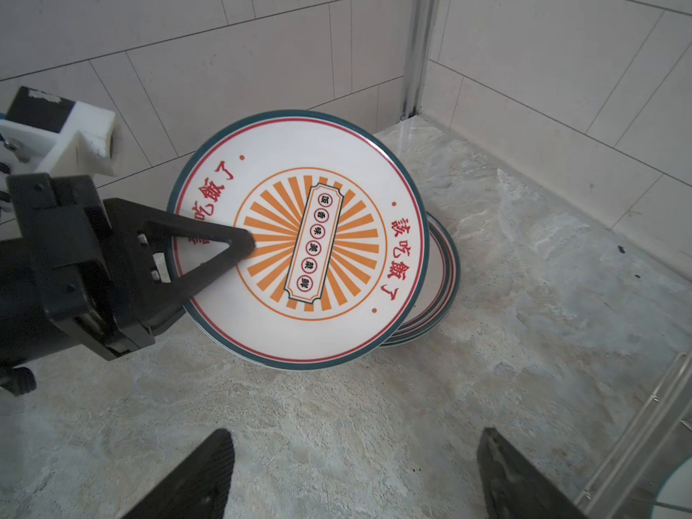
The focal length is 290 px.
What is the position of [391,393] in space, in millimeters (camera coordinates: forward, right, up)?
(272, 44, -122)

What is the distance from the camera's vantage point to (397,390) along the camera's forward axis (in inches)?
10.77

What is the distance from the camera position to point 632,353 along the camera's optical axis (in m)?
0.29

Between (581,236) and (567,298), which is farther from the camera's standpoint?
(581,236)

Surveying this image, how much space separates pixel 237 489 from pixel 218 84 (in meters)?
0.45

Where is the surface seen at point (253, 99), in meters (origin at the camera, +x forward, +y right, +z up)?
(0.451, -0.138, 0.221)

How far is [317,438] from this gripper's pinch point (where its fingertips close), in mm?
186

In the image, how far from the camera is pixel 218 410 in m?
0.27

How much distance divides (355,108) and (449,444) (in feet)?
1.73

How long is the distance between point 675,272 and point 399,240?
41.1cm

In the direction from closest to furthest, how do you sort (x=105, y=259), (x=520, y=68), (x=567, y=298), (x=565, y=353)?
(x=105, y=259) → (x=565, y=353) → (x=567, y=298) → (x=520, y=68)

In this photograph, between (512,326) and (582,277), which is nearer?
(512,326)

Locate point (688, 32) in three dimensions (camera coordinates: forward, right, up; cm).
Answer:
(30.3, 33.7, 20.8)

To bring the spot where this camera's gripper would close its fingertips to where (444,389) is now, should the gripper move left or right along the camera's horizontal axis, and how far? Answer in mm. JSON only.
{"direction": "right", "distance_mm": 96}

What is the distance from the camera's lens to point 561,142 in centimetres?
42.8

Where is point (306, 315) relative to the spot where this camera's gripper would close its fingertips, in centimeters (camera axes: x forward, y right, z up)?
(11.0, -2.7, 1.9)

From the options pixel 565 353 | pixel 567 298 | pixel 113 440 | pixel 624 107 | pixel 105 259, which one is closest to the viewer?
pixel 105 259

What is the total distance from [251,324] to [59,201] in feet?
0.36

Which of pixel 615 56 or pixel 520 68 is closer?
pixel 615 56

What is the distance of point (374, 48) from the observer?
51.6cm

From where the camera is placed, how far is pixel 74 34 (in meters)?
0.32

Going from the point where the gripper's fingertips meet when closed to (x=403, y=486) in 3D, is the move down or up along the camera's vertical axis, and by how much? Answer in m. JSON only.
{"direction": "down", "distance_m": 0.119}

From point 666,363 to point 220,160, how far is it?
45.0 centimetres

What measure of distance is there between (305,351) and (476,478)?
0.598 ft

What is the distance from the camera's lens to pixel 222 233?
19.7 cm

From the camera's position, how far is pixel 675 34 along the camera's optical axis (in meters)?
0.31

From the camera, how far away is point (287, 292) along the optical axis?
204mm
